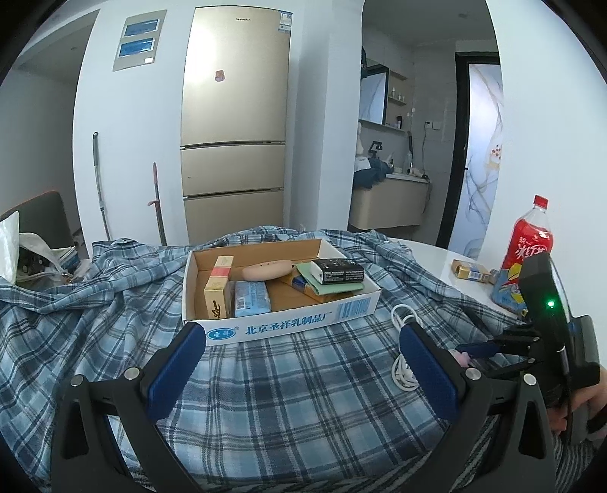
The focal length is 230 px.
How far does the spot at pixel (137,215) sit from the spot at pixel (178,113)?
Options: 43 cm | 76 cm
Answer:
76 cm
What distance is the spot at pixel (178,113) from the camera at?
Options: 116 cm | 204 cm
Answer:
116 cm
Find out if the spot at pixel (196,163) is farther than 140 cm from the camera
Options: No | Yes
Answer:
No
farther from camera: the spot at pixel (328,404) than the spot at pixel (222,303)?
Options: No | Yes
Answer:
No
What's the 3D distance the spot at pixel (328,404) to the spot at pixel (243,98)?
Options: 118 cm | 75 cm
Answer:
118 cm
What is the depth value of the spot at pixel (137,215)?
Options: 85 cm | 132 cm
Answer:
132 cm
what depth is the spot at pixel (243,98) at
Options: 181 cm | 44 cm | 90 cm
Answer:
90 cm
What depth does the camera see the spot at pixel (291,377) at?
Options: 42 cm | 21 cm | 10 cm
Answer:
21 cm
